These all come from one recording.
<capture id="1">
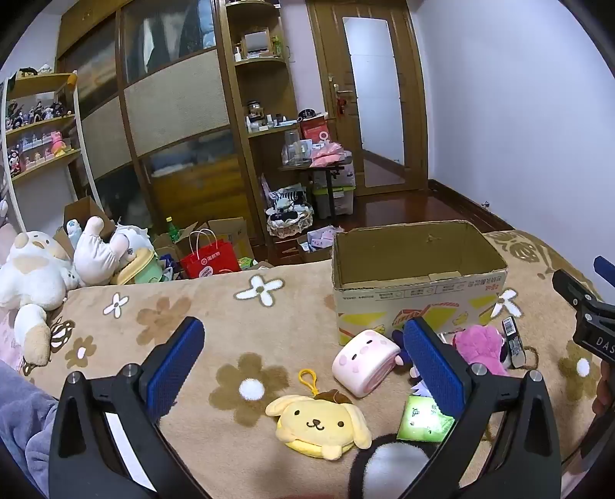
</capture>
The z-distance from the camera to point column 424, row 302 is 25.8 cm.
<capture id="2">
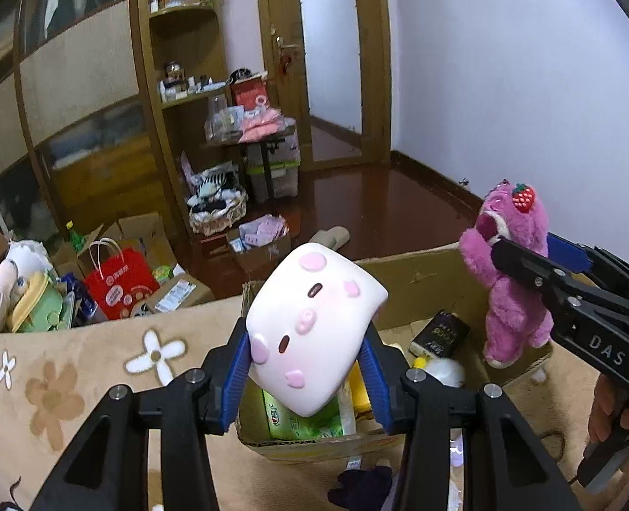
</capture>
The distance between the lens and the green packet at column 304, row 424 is 18.0 cm.
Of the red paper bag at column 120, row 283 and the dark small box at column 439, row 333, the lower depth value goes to the dark small box.
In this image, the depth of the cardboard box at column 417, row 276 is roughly 25.6 cm.
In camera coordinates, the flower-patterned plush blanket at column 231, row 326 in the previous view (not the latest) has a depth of 37.9 cm.
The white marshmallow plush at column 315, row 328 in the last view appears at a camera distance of 10.2 cm.
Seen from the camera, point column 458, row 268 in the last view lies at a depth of 25.6 cm.
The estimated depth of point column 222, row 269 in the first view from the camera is 99.9 cm.
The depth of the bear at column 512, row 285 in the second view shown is 12.3 cm.
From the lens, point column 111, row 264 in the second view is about 68.2 cm away.
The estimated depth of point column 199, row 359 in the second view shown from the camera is 27.9 cm.
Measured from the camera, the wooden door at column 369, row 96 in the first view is 161.8 cm away.
